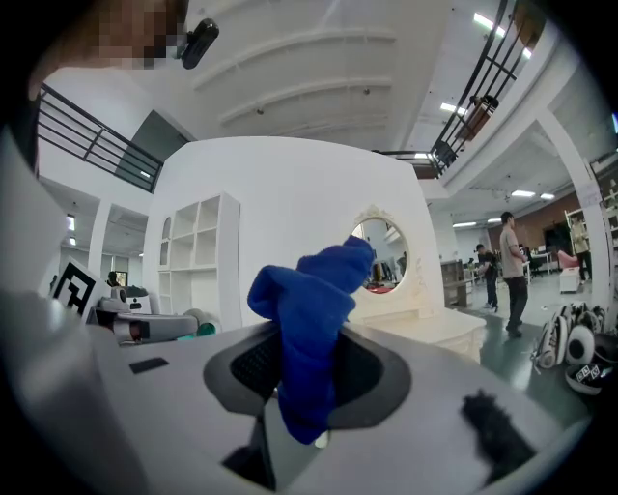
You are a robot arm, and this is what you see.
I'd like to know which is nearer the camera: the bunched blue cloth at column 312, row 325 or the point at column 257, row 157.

The bunched blue cloth at column 312, row 325 is nearer the lens.

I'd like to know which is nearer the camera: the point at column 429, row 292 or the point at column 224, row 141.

The point at column 429, row 292 is nearer the lens.

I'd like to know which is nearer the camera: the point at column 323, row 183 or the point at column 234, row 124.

The point at column 323, row 183 is nearer the lens.

